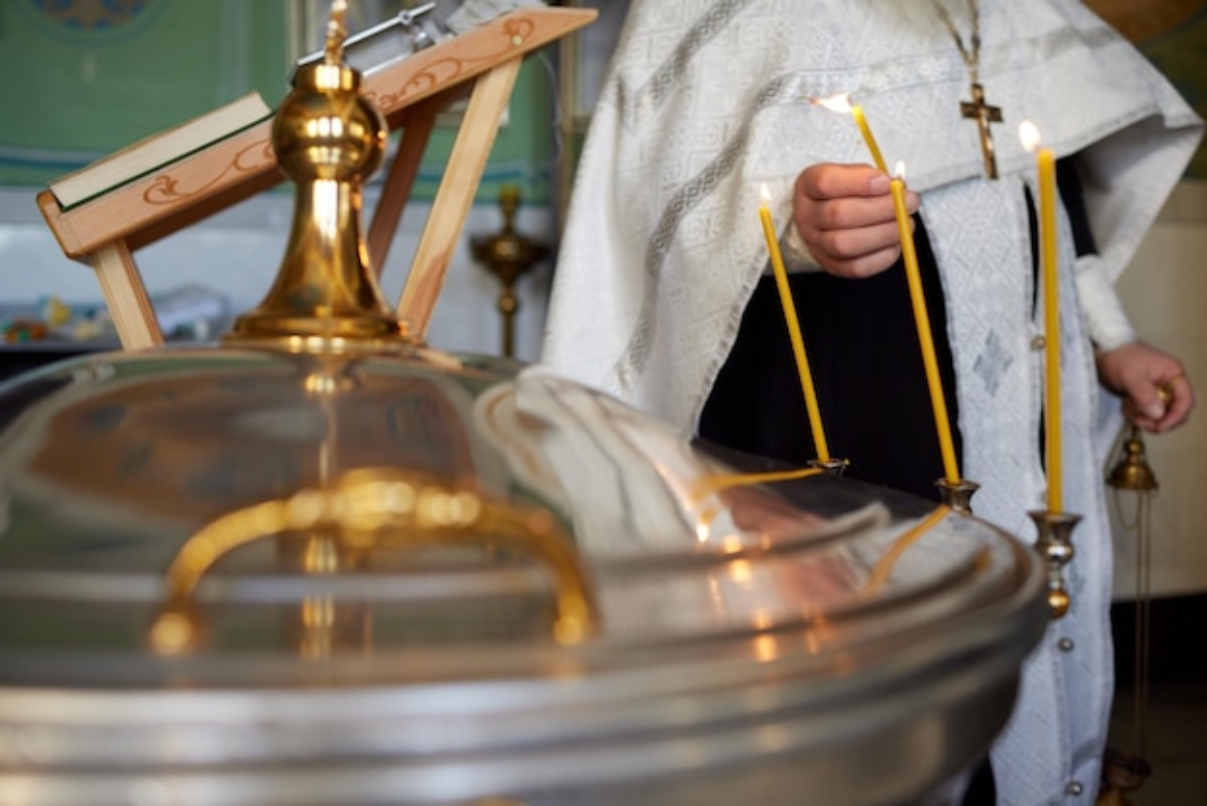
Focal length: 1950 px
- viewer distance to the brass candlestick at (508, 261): 2.92 m
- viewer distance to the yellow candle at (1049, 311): 0.99 m
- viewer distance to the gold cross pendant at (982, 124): 1.66 m
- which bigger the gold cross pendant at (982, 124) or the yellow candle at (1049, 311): The yellow candle
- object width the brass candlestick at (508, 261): 0.11 m
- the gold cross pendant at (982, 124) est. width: 0.03 m
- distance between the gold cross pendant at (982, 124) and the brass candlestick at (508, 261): 1.35 m
